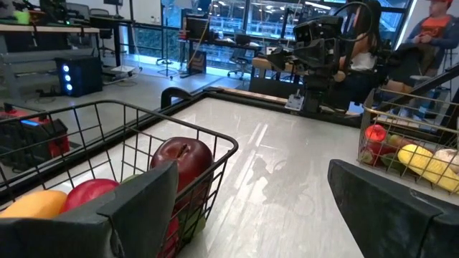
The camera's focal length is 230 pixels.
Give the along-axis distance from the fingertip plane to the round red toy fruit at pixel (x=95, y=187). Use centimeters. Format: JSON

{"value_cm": 10.7}

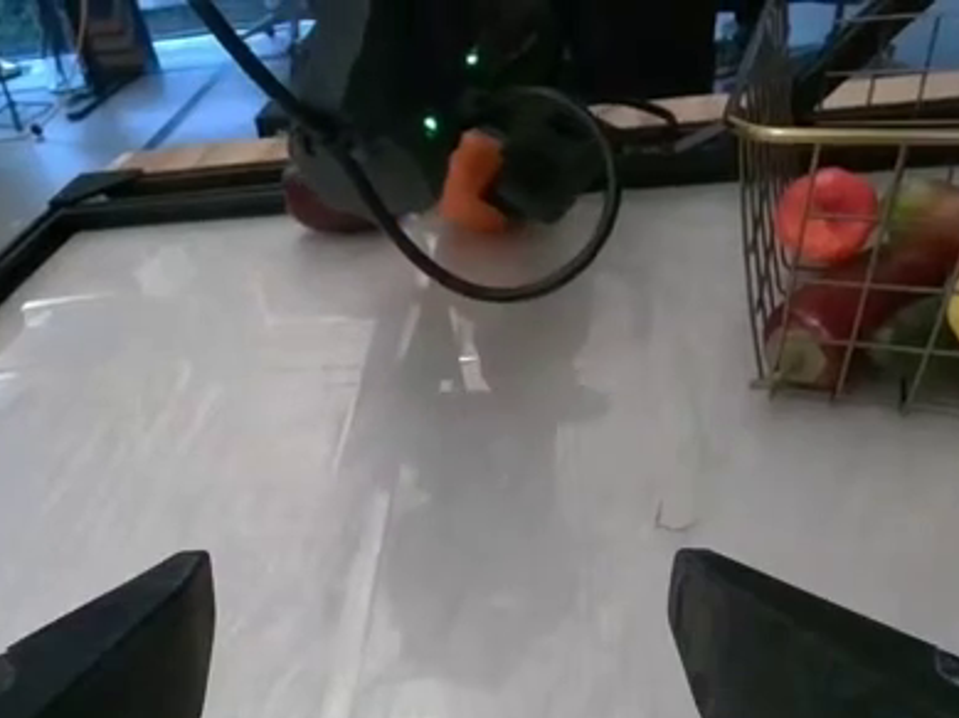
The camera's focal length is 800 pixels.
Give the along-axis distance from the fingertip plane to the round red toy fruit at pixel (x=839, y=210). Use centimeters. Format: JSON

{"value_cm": 27.1}

